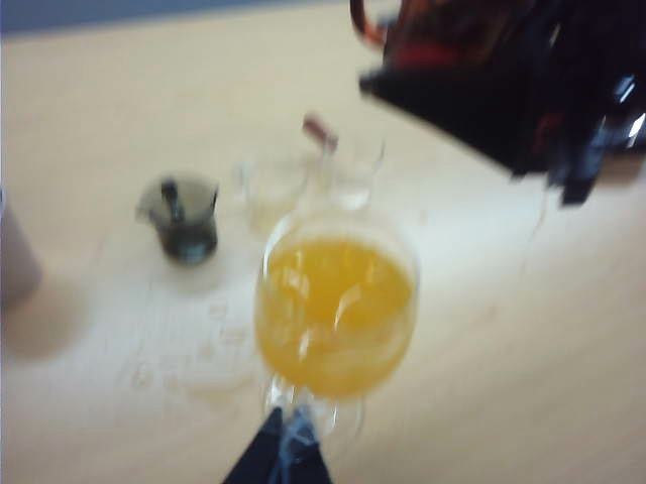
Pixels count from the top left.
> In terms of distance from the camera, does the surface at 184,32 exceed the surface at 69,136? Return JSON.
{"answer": true}
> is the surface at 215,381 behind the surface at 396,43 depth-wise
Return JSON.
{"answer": true}
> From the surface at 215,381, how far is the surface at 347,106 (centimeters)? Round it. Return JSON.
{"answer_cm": 38}
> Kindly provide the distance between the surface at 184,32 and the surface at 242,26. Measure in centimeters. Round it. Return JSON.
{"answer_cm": 8}
